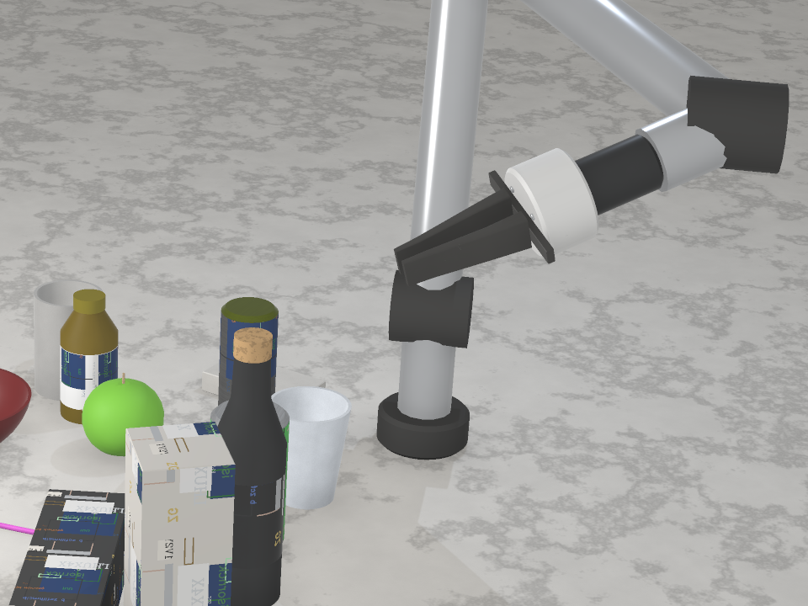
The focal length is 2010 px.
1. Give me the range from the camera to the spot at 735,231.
2.51 m, roughly.
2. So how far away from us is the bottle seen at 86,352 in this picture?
Close to 1.88 m.
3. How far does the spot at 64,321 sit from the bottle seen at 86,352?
Somewhere around 0.06 m.
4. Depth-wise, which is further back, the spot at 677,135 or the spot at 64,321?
The spot at 64,321 is farther.
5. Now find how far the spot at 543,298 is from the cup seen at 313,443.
About 0.59 m apart.
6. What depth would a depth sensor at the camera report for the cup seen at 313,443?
I'd say 1.75 m.
